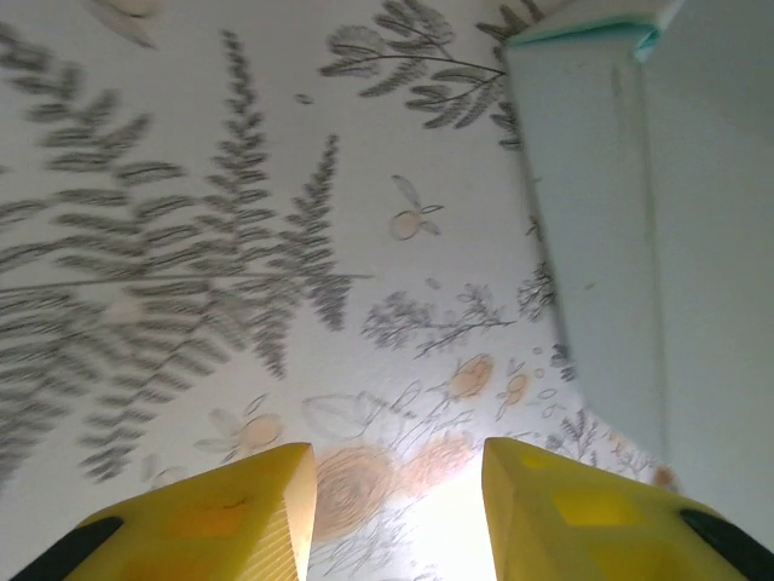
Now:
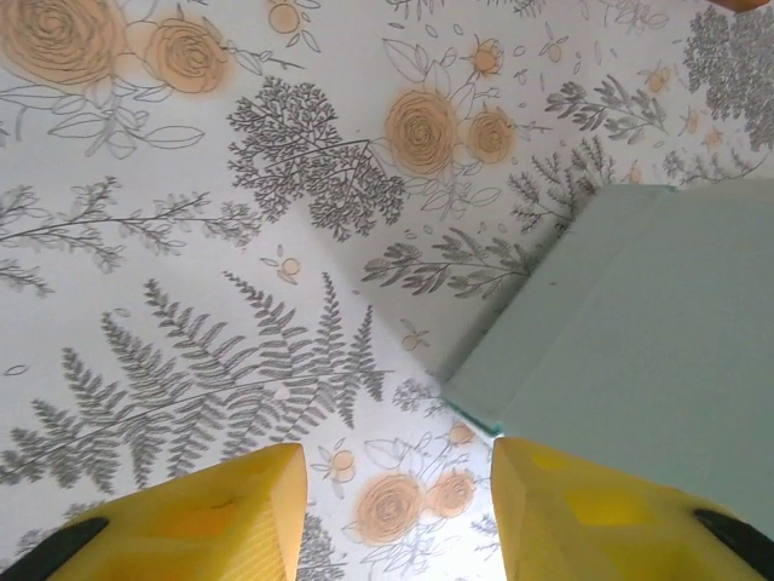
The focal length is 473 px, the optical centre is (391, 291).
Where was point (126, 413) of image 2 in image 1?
out of view
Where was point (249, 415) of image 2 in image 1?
[42, 356]
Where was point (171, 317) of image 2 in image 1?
out of view
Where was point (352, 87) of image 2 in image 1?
out of view
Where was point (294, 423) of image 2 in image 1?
[157, 369]
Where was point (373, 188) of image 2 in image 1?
out of view
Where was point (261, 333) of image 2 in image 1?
[58, 167]
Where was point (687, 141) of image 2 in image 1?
out of view
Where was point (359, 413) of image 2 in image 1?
[297, 351]
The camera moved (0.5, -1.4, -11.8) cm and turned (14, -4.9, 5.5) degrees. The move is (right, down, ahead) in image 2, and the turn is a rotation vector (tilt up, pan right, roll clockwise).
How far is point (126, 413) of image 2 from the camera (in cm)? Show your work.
Match in image 1: out of view, so can't triangulate
Depth ~ 18.6 cm
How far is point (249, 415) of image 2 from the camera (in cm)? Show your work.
Match in image 1: (42, 356)
Lens distortion: small
Without the rotation = (42, 356) rotated by (-14, 4.9, -5.5) degrees = (92, 506)
Shift in x = 92 - 249 = -157 px
Pixels from centre = 92 - 391 = -299 px
Depth = (focal length * move right - pixels from centre * move ahead) / shift = (473 * 0.5 - (-299) * (-11.8)) / (-157) = (236.5 - 3528.2) / (-157) = -3291.7 / (-157) = 21.0 cm
